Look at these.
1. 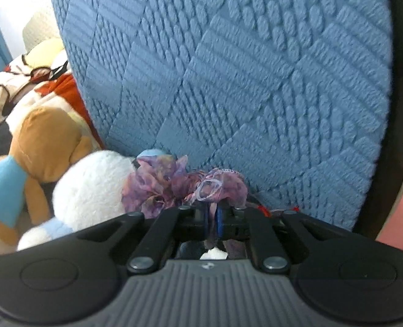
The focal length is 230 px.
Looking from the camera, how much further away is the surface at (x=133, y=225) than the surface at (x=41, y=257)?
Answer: Roughly 2.9 centimeters.
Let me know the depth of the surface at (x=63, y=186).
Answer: Roughly 22.8 centimeters.
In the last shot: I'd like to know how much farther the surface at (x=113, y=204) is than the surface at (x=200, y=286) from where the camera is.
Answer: Roughly 16.6 centimeters.
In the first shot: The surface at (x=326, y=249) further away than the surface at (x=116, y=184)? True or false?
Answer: False.
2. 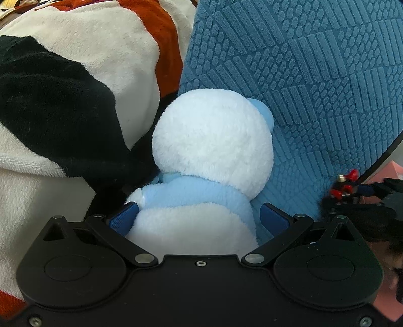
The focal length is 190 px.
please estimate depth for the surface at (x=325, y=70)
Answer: Roughly 17.7 centimeters.
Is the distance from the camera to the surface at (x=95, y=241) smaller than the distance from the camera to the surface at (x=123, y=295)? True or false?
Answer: False.
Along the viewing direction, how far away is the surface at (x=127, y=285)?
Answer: Roughly 4.5 centimeters.
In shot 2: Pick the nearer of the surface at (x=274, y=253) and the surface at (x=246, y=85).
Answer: The surface at (x=274, y=253).
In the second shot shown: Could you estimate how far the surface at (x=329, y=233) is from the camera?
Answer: Roughly 6.9 centimeters.
